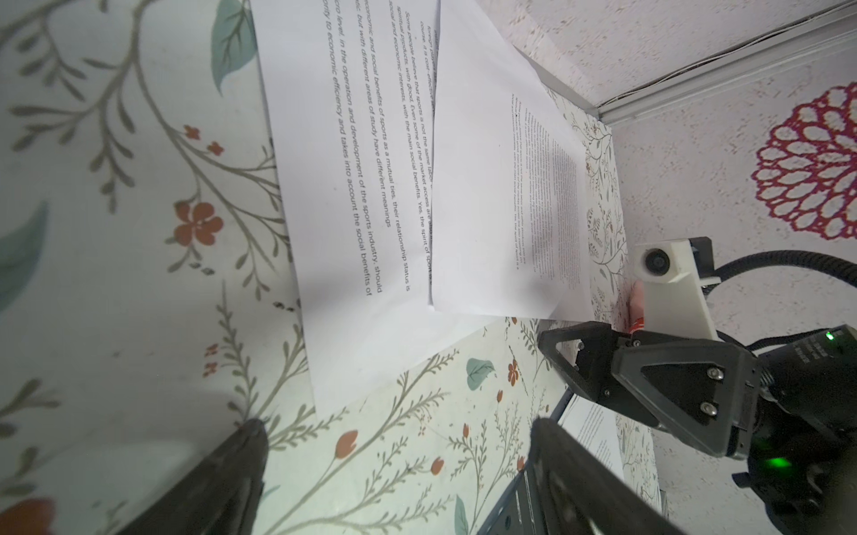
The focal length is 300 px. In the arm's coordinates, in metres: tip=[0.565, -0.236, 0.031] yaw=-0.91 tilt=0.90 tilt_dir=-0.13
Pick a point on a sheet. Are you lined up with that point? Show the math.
Sheet: pixel (510, 253)
Spot straight below the gripper: (344, 410)
Offset right in the image ≈ 0.142 m
Offset up in the image ≈ 0.075 m
Image right, in the arm's axes = (cos(yaw), sin(yaw)) = (cos(-0.91), sin(-0.91)) = (0.614, -0.790)
Image up, in the arm's axes = (-sin(yaw), cos(yaw)) = (0.790, 0.614)
Move = offset right × image right + offset up × image up = 0.142 × (0.614, -0.790) + 0.075 × (0.790, 0.614) = (0.146, -0.066) m
New position = tip + move = (0.565, -0.236) + (0.146, -0.066) = (0.711, -0.302) m
Distance to move = √(0.146² + (-0.066)²) = 0.160 m
Lined up (within 0.02 m)? 0.160 ≥ 0.02, so no
